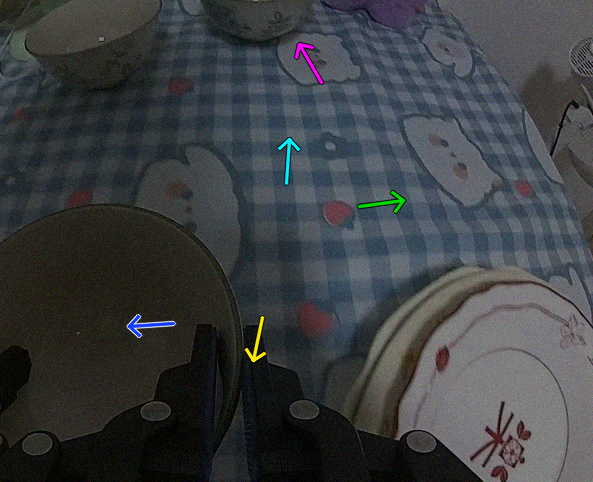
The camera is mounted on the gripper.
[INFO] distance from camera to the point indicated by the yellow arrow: 9.7 centimetres
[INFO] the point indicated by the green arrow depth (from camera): 27.1 centimetres
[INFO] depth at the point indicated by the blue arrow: 14.5 centimetres
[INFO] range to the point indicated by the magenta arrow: 35.9 centimetres
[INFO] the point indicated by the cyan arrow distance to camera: 28.8 centimetres
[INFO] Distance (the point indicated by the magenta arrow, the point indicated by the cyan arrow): 14.5 centimetres
